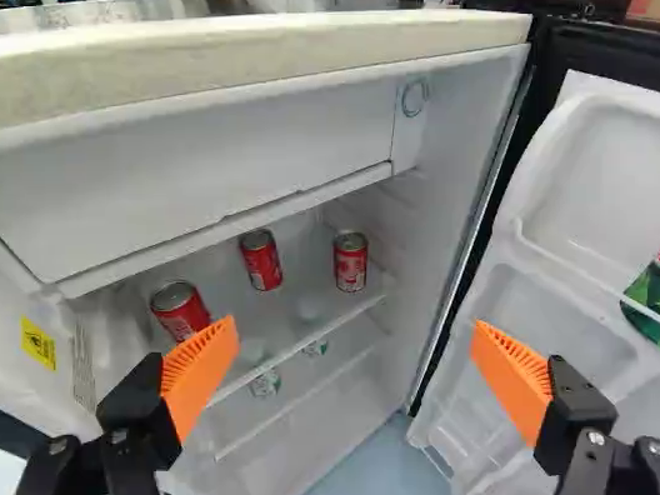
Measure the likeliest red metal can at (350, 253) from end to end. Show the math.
Physical size ≈ 10.4 cm
Edge pixels: (350, 233), (350, 291)
Size in the image = 291 − 233 = 58 px
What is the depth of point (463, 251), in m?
0.42
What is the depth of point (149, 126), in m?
0.18
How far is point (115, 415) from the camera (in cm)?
9.9
